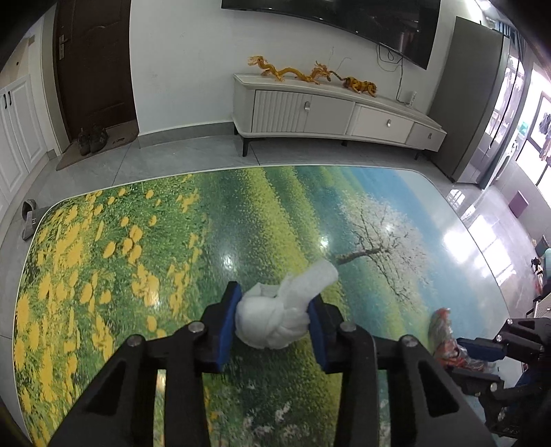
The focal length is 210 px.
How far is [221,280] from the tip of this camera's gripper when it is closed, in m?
0.037

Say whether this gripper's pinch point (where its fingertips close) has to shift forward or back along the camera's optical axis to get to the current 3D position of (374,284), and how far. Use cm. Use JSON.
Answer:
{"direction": "forward", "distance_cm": 2.2}

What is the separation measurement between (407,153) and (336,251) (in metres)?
1.941

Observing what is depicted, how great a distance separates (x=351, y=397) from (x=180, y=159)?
1200mm

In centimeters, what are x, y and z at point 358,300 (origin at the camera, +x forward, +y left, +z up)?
(14.2, -6.4, -5.1)

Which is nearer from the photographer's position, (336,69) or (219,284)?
(219,284)

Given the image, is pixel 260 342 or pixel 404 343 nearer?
pixel 404 343

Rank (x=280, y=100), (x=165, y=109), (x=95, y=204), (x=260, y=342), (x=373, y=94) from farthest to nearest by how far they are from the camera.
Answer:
(x=373, y=94) > (x=165, y=109) > (x=280, y=100) > (x=95, y=204) > (x=260, y=342)

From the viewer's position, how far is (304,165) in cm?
23.9

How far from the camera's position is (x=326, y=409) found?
9.2 centimetres

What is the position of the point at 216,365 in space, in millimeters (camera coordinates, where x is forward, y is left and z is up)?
(66, 21, -50)

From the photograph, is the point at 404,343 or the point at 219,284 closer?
the point at 404,343

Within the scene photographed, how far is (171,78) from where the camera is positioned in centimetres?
83.9

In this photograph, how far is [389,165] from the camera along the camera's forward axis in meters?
1.289

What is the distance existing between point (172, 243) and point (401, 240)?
21.2cm

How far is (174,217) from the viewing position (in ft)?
0.556

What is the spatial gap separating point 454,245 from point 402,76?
1750 millimetres

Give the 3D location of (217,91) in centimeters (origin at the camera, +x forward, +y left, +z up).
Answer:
(99.3, 31.8, 80.8)

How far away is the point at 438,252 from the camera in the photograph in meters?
0.182

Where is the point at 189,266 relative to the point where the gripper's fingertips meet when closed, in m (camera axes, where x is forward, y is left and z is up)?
(0.013, 0.060, 0.009)

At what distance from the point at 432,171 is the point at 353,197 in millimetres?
1864

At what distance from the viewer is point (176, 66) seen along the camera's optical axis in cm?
79.3

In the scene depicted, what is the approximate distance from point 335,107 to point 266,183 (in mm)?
1046

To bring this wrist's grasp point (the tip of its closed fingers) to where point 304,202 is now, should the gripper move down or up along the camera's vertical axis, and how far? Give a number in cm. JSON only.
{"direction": "up", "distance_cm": 6.3}

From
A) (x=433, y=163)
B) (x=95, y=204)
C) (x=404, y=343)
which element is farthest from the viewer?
(x=433, y=163)

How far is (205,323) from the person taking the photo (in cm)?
8.4

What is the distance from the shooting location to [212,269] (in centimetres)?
14.5
